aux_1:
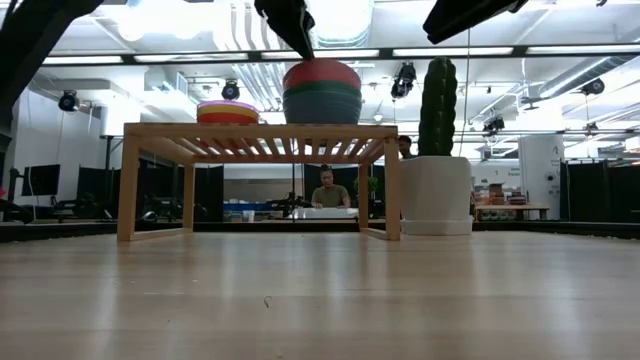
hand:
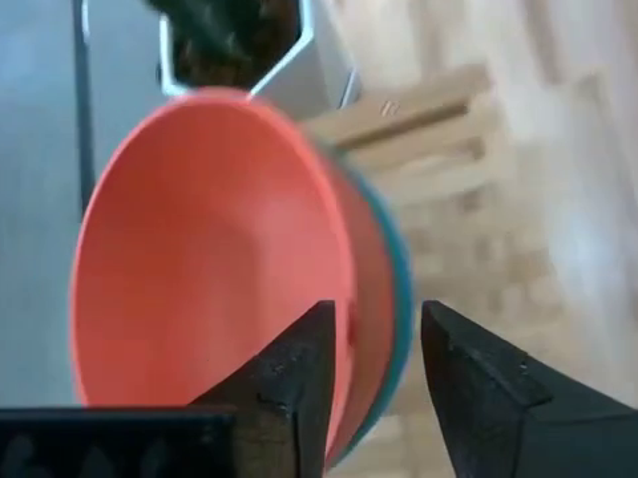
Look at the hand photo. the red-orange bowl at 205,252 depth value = 0.22 m.
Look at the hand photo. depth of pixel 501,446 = 0.06 m.
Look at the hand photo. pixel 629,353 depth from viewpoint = 0.33 m.
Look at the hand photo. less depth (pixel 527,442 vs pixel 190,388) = Pixel 527,442.
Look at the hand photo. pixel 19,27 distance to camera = 1.92 m.
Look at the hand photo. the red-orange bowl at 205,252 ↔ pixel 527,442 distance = 0.19 m.
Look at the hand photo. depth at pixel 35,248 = 1.73 m.
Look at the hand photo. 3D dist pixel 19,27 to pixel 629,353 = 2.43 m.
